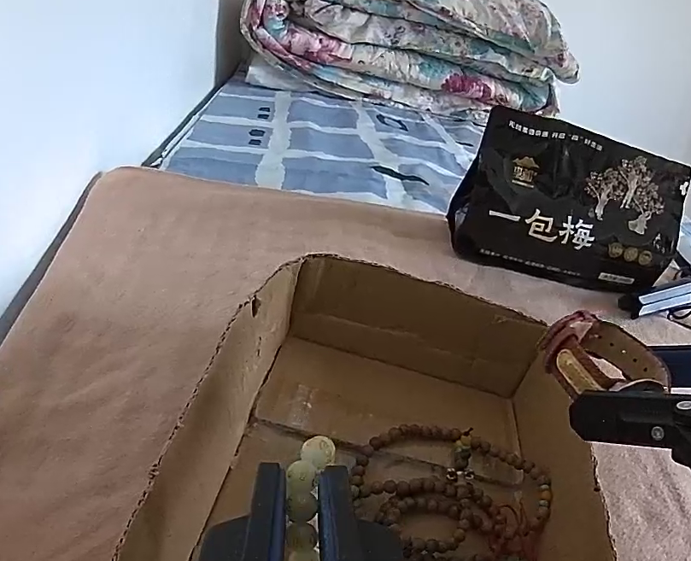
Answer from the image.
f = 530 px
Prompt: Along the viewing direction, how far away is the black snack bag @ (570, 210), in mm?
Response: About 466 mm

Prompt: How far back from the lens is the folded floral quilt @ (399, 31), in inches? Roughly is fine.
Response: About 40 in

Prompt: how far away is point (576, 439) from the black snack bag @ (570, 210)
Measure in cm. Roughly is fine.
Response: About 29 cm

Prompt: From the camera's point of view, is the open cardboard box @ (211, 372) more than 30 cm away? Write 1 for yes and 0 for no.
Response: 0

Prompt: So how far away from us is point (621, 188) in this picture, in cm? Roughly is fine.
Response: About 46 cm

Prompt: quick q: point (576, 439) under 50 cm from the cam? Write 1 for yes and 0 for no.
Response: 1

